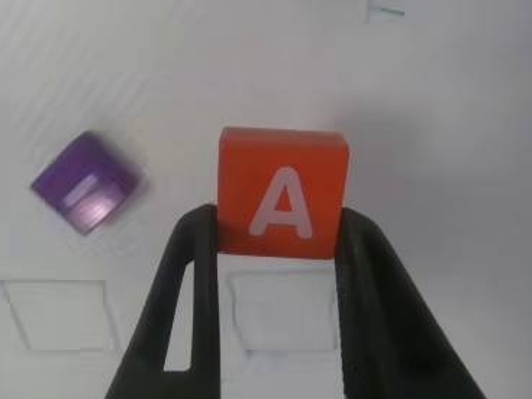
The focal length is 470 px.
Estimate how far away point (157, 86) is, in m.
0.183
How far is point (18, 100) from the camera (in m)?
0.188
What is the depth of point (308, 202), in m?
0.115
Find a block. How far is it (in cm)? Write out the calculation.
Position in the image: (283, 193)
Edge pixels: (278, 255), (285, 129)
Size in pixels = √((285 - 278)² + (255 - 129)²) = 126 px
Actual size ≈ 3.2 cm
Depth = focal length × actual size / size in pixels = 470 × 3.2 / 126 = 11.9 cm
